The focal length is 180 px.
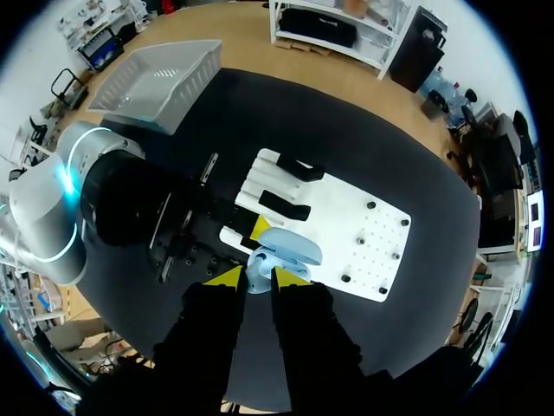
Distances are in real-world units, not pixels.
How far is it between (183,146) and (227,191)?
0.123 m

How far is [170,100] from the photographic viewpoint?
244mm

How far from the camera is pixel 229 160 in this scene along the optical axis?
11.39 inches

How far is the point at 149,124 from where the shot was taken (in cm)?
26.2

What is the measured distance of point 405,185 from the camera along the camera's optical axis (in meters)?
0.273

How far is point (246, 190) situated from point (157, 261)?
0.166 meters

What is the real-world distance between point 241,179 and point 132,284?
0.288m

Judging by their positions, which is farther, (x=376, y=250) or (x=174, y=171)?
(x=174, y=171)

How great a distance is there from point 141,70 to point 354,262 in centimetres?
72.1

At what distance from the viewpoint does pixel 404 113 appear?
1.136 m

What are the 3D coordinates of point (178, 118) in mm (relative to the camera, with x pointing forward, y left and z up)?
(296, 165, 160)

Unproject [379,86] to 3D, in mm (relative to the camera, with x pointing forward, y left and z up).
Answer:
(1199, -1059, 1078)

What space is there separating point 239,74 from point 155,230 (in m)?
0.367

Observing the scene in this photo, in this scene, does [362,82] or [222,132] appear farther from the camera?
[362,82]

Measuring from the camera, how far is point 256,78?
0.330 m

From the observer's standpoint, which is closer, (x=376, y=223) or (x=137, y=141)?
(x=376, y=223)

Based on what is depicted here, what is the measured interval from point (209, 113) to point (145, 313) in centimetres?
40.2

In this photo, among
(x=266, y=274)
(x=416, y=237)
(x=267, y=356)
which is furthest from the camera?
(x=416, y=237)

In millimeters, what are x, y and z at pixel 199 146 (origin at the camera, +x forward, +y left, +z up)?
(297, 115, 97)

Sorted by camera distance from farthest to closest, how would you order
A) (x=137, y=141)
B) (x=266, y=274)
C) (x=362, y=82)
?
(x=362, y=82) → (x=137, y=141) → (x=266, y=274)

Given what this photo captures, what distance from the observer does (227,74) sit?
1.101ft

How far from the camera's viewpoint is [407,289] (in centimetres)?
23.5

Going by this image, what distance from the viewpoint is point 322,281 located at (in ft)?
0.803
